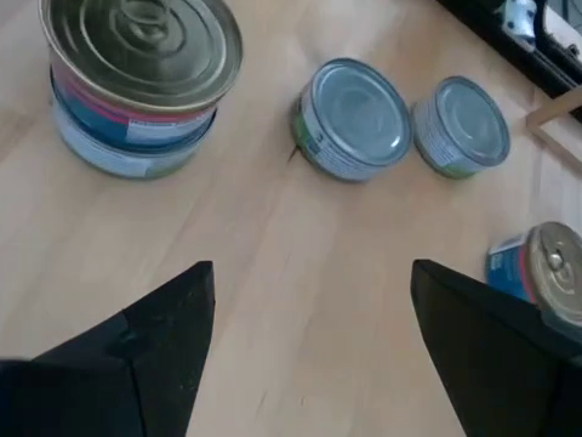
Prompt: 90cm — is the point at (426, 18) closer than that to the camera? (yes/no)
Response: Yes

Prompt: camera to the point at (494, 121) distance pls
Use centimeters. Leave out the unit.
Response: 35

Prompt: How far is the point at (78, 120) from me, looking through this camera (centimeters)? Leave out the unit.
Response: 18

Prompt: which is nearer, the point at (446, 315) or the point at (235, 97)
Response: point at (446, 315)

